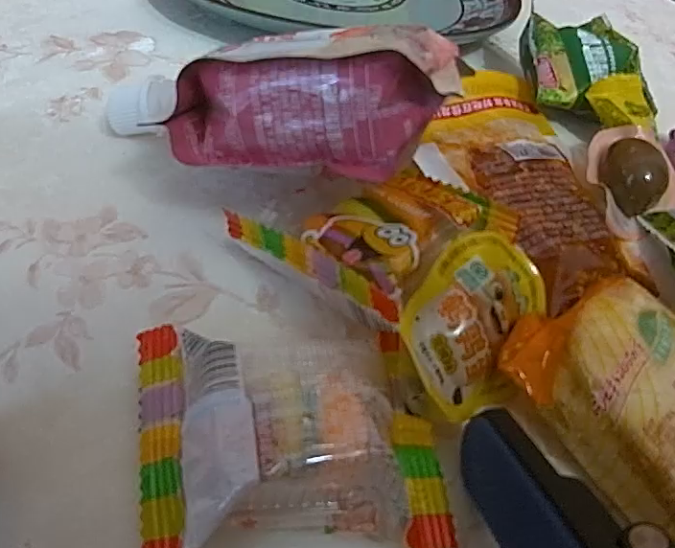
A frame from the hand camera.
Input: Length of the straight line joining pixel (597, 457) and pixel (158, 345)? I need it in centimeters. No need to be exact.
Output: About 10 cm.
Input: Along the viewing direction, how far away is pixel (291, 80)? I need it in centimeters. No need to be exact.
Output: It's about 12 cm away.
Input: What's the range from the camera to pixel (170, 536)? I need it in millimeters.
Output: 96 mm or so.
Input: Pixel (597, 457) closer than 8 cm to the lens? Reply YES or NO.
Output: NO
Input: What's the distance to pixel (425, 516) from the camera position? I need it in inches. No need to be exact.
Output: Around 4 in.
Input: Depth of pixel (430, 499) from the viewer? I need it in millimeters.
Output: Pixel (430, 499) sits about 107 mm away.
